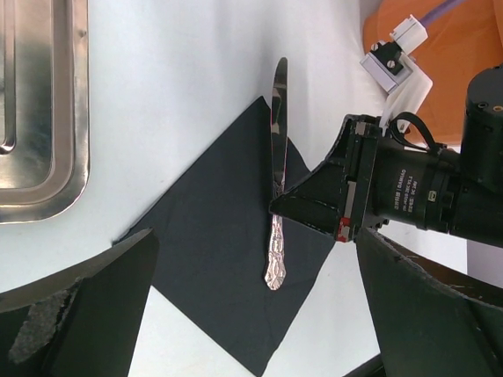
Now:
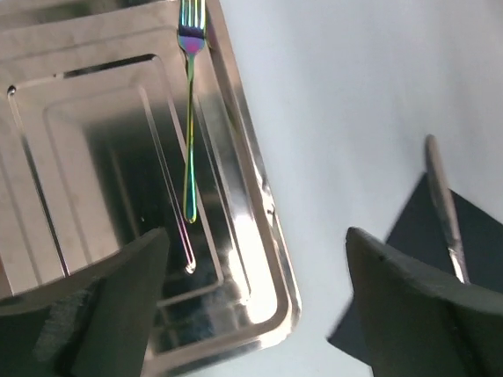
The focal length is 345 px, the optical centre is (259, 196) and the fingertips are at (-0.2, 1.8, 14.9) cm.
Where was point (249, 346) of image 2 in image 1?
out of view
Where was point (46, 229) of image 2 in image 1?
out of view
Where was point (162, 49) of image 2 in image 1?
out of view
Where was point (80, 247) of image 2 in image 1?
out of view
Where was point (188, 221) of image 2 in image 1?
out of view
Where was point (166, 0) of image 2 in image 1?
out of view
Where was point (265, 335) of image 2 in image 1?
[16, 206]
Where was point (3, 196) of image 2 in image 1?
out of view
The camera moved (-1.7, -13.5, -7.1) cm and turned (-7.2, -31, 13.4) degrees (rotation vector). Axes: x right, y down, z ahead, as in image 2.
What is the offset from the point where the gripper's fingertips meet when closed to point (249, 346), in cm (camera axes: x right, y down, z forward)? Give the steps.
Match in image 1: out of view, so can't triangulate
Depth by eye: about 31.9 cm
Right of the camera: about -1.0 cm
Down from the camera: about 14.0 cm
Offset = (right, down, depth) - fingertips = (-1.0, 14.0, 31.9) - (-0.2, 1.8, 14.9) = (-0.8, 12.2, 17.0) cm
If I closed now, would that point be between the fingertips? no
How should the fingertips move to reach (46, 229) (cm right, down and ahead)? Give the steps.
Match in image 1: out of view, so can't triangulate
Depth by eye: about 29.6 cm
Right of the camera: about -18.6 cm
Down from the camera: about 2.9 cm
Offset = (right, down, depth) - fingertips = (-18.6, 2.9, 29.6) - (-0.2, 1.8, 14.9) = (-18.4, 1.1, 14.7) cm
If I closed now, would that point be between the fingertips? no
